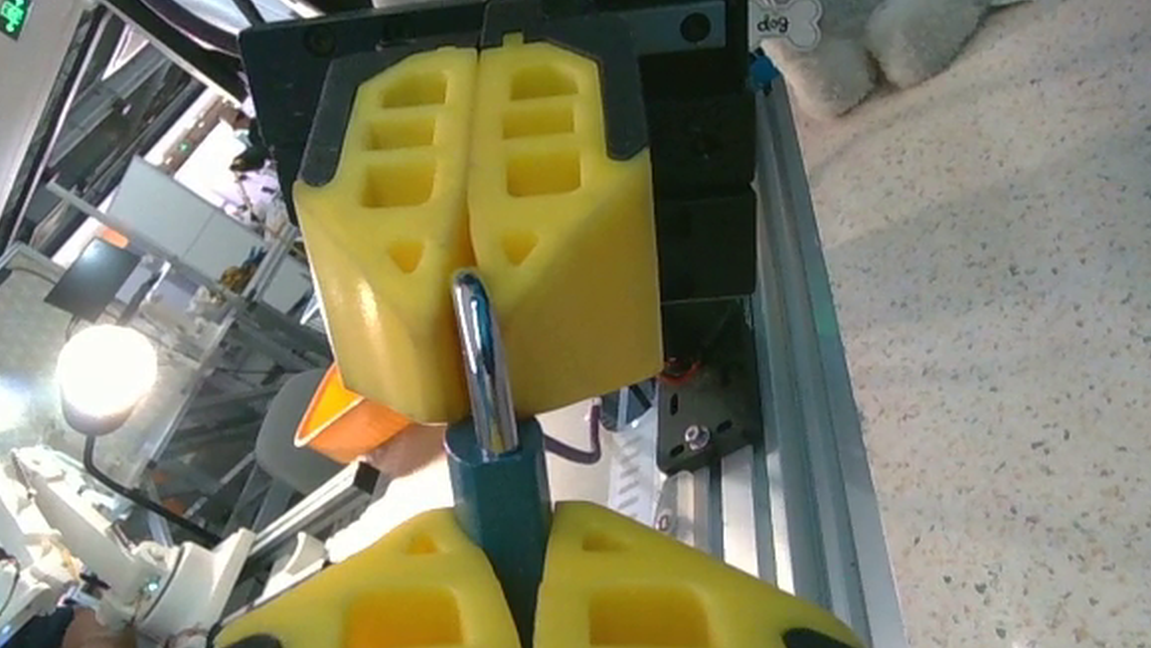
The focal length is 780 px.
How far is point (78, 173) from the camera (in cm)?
504.1
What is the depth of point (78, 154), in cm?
503.9
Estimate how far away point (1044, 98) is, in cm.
38.6
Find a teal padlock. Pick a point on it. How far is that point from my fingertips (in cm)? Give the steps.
Where the fingertips would meet: at (531, 543), depth ≈ 9.3 cm
Teal padlock: at (501, 515), depth ≈ 8.0 cm
Forward = object depth - fingertip depth = 8.0 - 9.3 = -1.3 cm
Right of the fingertips ≈ -0.3 cm
Down from the fingertips ≈ -0.8 cm
Straight-line distance = √(forward² + right² + down²) = √((-1.3)² + (-0.3)² + (-0.8)²) = 1.6 cm
